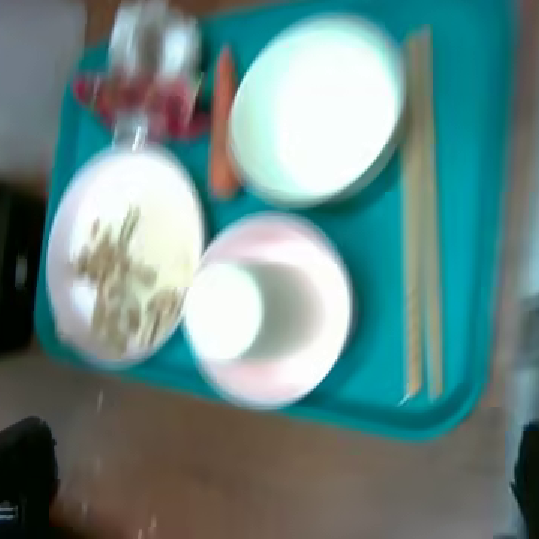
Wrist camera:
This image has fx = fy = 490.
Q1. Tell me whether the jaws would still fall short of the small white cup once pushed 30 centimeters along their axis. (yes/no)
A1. no

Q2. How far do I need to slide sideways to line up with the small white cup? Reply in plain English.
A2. It's 2.2 centimeters to the left.

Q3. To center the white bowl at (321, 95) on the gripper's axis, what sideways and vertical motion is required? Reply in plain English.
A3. Shift 2.2 centimeters to the right and 4.2 centimeters up.

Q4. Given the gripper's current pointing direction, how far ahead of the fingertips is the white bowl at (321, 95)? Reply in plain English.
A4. That'd be 26.7 centimeters.

